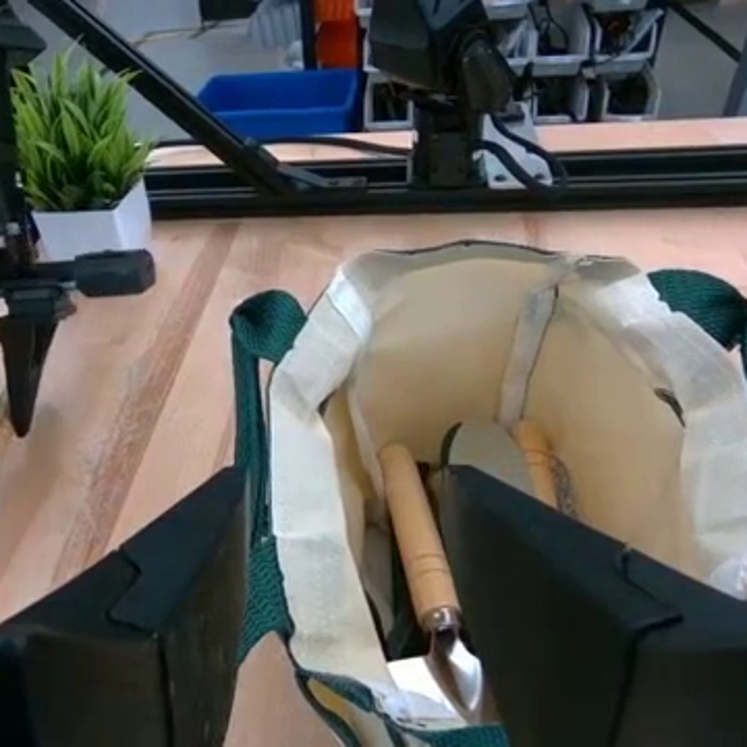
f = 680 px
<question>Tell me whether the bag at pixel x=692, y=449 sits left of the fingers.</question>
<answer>No.</answer>
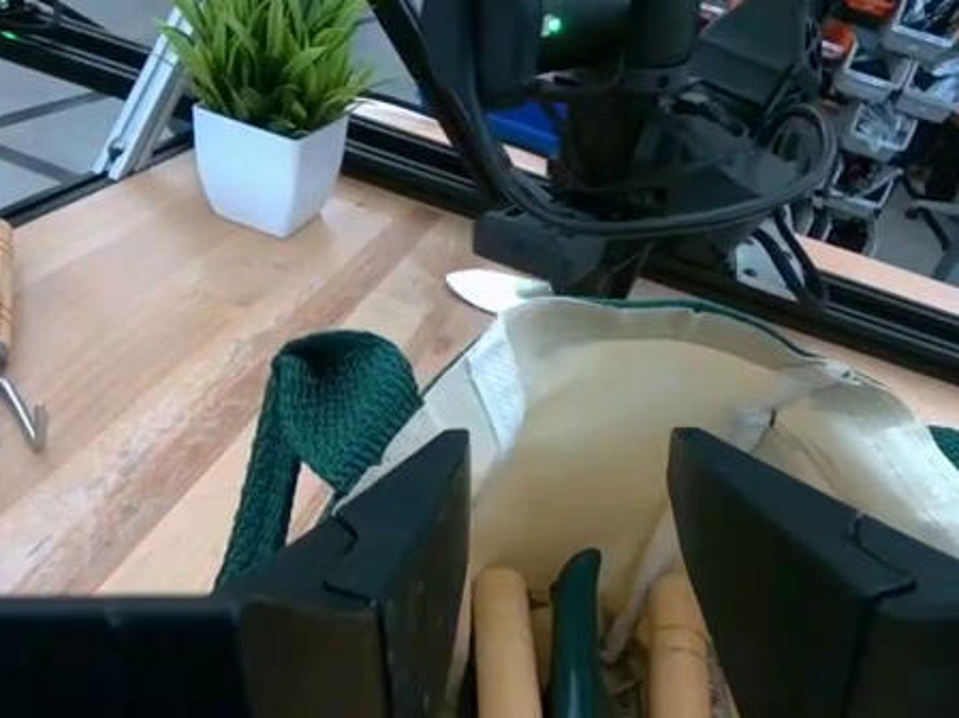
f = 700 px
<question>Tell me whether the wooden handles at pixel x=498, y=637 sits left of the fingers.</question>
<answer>Yes.</answer>
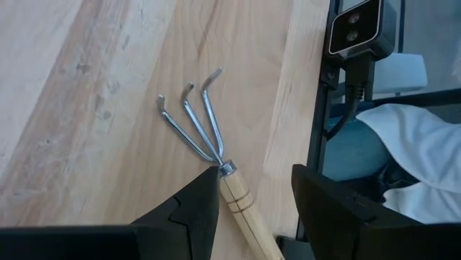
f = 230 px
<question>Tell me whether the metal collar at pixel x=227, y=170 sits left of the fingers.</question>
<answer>Yes.</answer>
